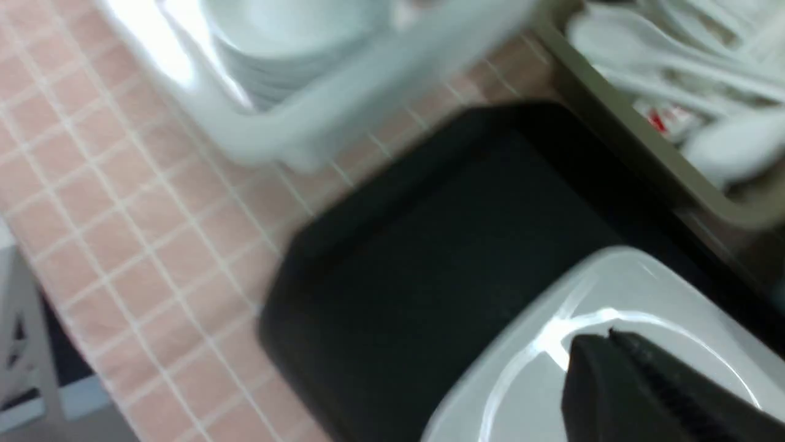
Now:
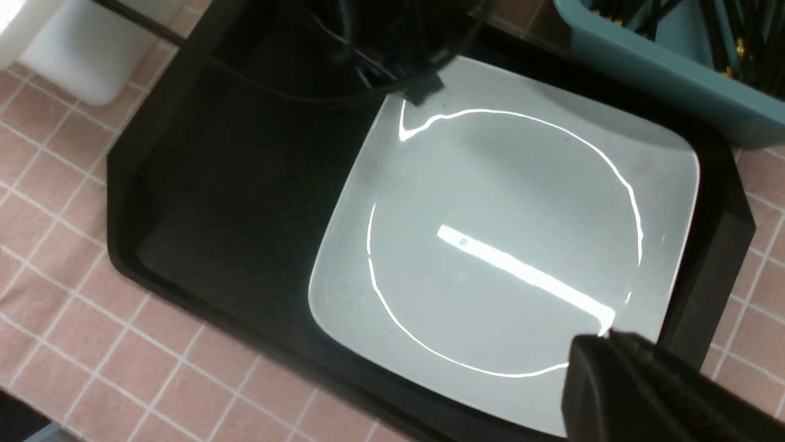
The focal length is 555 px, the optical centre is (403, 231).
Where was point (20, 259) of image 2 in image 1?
[174, 290]
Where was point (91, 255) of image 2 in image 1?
[238, 313]
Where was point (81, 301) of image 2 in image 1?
[213, 352]
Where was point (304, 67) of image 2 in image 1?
[495, 210]
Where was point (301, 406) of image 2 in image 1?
out of view
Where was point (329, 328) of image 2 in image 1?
out of view
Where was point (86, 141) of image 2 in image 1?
[274, 202]
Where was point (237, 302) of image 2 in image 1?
[350, 417]
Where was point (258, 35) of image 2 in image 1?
[464, 166]
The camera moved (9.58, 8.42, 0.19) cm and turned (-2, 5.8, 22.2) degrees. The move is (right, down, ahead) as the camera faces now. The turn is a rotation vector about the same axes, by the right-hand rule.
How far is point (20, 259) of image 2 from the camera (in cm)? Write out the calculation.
In image 1: (174, 290)
Lens distortion: small
Corrected for the turn = (174, 290) rotated by (2, -5.8, -22.2) degrees = (146, 369)
Shift in x = 146 - 20 = 126 px
Pixels from centre = 146 - 403 = -257 px
Depth = (focal length × move right - pixels from centre × move ahead) / shift = (555 × 9.58 - (-257) × 0.19) / 126 = (5316.9 - (-48.83)) / 126 = 5365.73 / 126 = 42.6 cm
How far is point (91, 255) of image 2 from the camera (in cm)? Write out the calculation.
In image 1: (238, 313)
Lens distortion: small
Corrected for the turn = (238, 313) rotated by (2, -5.8, -22.2) degrees = (219, 365)
Shift in x = 219 - 91 = 128 px
Pixels from centre = 219 - 403 = -184 px
Depth = (focal length × move right - pixels from centre × move ahead) / shift = (555 × 9.58 - (-184) × 0.19) / 128 = (5316.9 - (-34.96)) / 128 = 5351.86 / 128 = 41.8 cm
